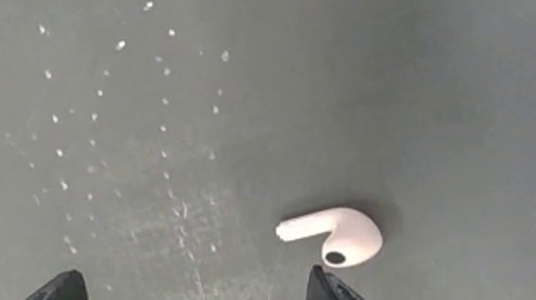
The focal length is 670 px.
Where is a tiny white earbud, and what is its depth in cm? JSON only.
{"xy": [355, 241], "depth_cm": 18.8}
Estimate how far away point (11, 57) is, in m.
0.234
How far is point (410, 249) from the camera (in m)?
0.195
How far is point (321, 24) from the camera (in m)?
0.189
